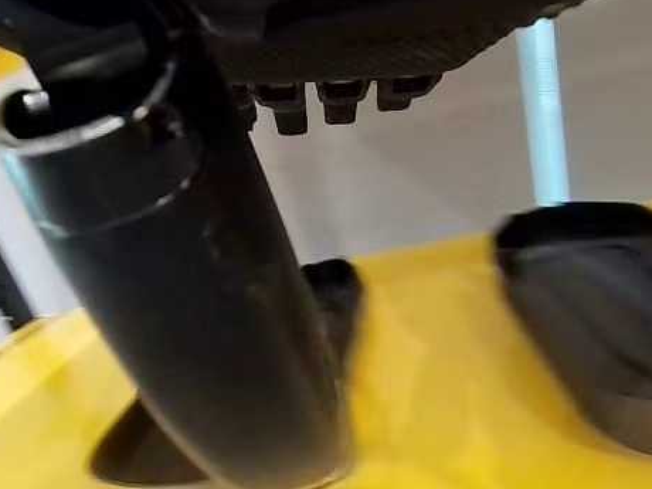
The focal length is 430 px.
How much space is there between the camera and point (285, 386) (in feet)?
0.25

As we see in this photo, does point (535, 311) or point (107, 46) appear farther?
point (535, 311)

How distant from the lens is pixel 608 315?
0.712ft

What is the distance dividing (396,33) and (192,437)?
0.246ft

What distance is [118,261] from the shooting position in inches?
2.21

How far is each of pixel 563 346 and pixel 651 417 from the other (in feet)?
0.18

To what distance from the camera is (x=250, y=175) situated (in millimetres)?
66

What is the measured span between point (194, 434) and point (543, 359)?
0.19m

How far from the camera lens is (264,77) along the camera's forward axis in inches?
3.00

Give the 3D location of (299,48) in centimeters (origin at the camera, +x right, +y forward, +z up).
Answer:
(-0.4, 6.5, 3.0)

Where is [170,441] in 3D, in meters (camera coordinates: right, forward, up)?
(-0.092, 0.247, -0.116)

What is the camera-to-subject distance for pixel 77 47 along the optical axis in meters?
0.05

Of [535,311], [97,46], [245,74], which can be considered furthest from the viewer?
[535,311]

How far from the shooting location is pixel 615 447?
0.571 feet

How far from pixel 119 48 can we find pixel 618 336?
22.6cm

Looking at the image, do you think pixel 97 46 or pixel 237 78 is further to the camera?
pixel 237 78

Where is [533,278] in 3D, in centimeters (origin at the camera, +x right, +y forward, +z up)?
(12.8, 27.2, -2.0)

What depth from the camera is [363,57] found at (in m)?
0.07

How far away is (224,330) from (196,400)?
0.01 metres

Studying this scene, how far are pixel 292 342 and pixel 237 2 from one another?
0.05 m

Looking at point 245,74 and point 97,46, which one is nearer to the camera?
point 97,46

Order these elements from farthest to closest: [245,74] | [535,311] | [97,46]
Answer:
[535,311] > [245,74] > [97,46]

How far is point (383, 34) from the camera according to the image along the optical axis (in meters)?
0.06
